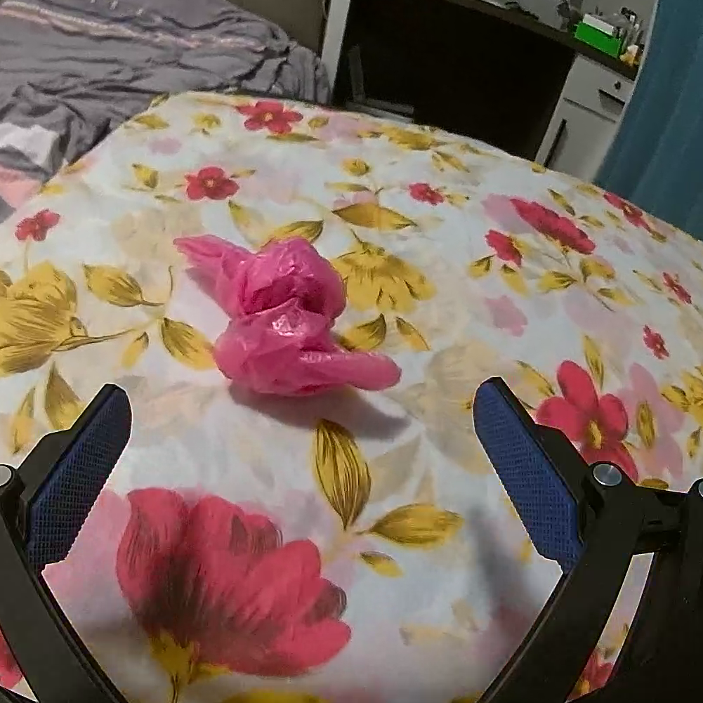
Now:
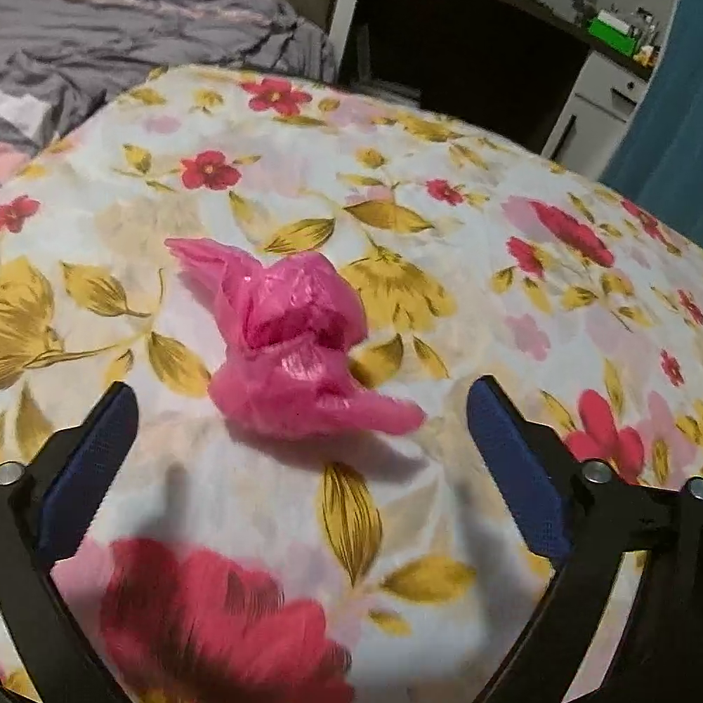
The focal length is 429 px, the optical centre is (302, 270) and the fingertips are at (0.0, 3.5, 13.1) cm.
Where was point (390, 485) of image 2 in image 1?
[377, 441]
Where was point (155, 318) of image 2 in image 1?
[166, 307]
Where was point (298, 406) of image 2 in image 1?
[288, 363]
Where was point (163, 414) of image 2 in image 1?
[174, 385]
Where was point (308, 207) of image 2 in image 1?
[299, 211]
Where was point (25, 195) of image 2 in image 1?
[46, 209]
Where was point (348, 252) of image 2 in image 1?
[336, 248]
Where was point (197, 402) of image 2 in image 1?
[204, 373]
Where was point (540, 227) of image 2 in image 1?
[519, 220]
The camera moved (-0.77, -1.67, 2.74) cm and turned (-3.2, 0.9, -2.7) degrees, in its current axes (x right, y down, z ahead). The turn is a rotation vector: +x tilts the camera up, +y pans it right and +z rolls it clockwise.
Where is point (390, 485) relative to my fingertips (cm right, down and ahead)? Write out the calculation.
In image 1: (377, 441)
Lens distortion: too large to triangulate
Estimated depth ≈ 14.0 cm
Right of the camera ≈ 3.2 cm
Down from the camera ≈ 7.9 cm
From the fingertips = (right, down, depth) - fingertips = (3.2, 7.9, 14.0) - (0.0, 3.5, 13.1) = (3.2, 4.4, 0.9) cm
Between the fingers? no
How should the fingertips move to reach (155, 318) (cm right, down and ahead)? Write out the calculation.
In image 1: (166, 307)
Lens distortion: small
With the camera's turn undone = (166, 307) rotated by (3.2, -0.9, 2.7) degrees = (158, 276)
Parallax in y = 276 - 318 = -42 px
Pixels from centre = 276 - 270 = 6 px
Depth = (focal length * move down - pixels from centre * move ahead) / parallax = (429 * (-1.67) - 6 * 2.74) / (-42) = (-716.43 - 16.44) / (-42) = -732.87 / (-42) = 17.4 cm
Right of the camera ≈ -6.3 cm
Down from the camera ≈ 2.0 cm
From the fingertips = (right, down, depth) - fingertips = (-6.3, 2.0, 17.4) - (0.0, 3.5, 13.1) = (-6.3, -1.5, 4.3) cm
Between the fingers? no
